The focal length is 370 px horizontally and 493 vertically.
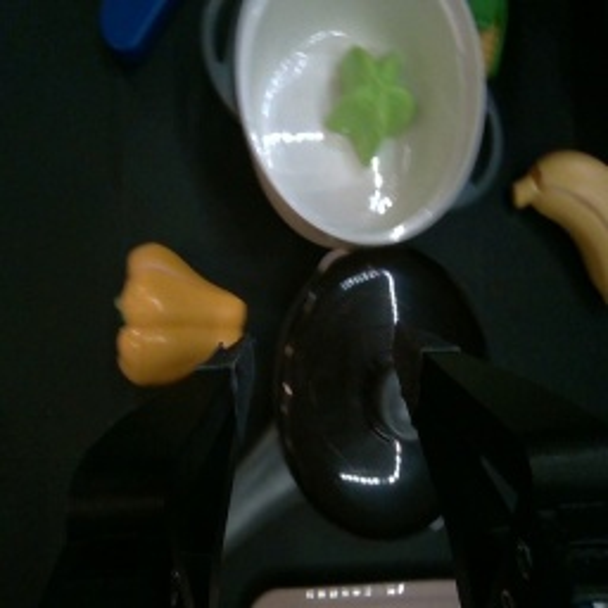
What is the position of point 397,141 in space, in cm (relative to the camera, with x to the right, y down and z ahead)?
(5.2, -6.9, 21.2)

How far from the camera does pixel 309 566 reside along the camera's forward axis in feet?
0.719

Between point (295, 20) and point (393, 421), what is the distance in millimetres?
168

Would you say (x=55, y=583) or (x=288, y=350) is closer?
(x=55, y=583)

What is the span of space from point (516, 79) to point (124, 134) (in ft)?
0.883

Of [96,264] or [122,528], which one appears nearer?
[122,528]

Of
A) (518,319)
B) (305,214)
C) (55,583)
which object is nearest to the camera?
(55,583)

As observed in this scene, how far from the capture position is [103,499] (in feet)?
0.228

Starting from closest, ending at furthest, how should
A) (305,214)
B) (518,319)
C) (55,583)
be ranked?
1. (55,583)
2. (305,214)
3. (518,319)

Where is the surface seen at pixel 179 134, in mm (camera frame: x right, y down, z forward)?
(-78, -77, 228)

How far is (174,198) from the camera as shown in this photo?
0.224 meters

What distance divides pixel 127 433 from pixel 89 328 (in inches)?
6.12

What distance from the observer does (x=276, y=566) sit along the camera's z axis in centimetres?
21.6

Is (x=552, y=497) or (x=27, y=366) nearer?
(x=552, y=497)

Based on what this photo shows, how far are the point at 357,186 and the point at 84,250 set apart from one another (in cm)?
15.9

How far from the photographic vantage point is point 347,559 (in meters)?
0.223

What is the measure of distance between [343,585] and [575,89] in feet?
1.013

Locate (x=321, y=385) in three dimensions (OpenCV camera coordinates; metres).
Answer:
(0.008, 0.032, 0.190)

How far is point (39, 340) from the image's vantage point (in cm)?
20.6

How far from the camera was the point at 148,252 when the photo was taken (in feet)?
0.638

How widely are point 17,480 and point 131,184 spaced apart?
0.137 metres

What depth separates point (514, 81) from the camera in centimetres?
26.7

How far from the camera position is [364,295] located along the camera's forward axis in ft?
0.640
